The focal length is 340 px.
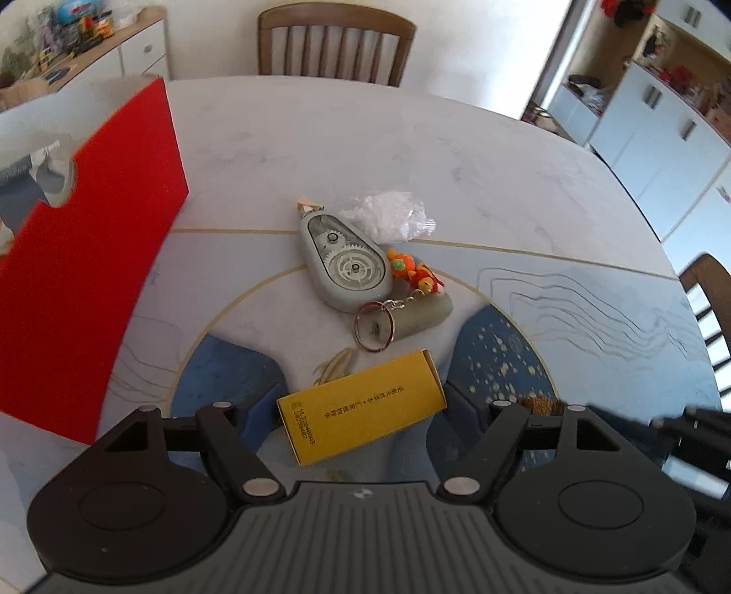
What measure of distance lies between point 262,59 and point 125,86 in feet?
2.756

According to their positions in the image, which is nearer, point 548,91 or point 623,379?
point 623,379

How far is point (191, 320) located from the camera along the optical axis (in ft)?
0.635

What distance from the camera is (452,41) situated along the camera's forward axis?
84.8 cm

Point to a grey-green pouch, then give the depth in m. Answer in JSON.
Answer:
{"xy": [422, 315], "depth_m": 0.198}

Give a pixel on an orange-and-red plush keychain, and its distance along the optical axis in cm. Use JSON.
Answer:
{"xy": [413, 273], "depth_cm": 20.0}

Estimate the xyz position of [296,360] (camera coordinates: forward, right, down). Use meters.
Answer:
(0.192, -0.037, 0.033)

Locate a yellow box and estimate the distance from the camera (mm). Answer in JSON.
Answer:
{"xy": [360, 406], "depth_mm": 134}

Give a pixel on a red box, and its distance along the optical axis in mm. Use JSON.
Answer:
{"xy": [92, 255], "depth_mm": 137}

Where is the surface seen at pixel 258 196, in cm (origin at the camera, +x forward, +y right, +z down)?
(25.7, -8.2, -8.6)

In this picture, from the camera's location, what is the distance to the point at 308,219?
0.230 meters

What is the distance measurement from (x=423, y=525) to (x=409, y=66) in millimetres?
1223

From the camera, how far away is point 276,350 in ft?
0.634

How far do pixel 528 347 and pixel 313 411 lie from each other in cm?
16.5

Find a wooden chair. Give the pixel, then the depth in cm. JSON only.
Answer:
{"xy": [336, 44], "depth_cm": 80.8}

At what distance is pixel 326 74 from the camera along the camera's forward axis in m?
0.889

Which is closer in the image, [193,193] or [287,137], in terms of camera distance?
[193,193]

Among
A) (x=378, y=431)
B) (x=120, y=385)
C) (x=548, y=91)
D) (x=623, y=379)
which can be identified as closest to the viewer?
(x=378, y=431)

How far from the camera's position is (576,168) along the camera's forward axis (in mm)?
390

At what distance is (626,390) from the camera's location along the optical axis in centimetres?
21.3

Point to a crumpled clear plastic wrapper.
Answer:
[389,214]

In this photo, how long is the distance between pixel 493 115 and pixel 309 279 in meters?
0.398

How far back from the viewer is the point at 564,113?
213.3 cm
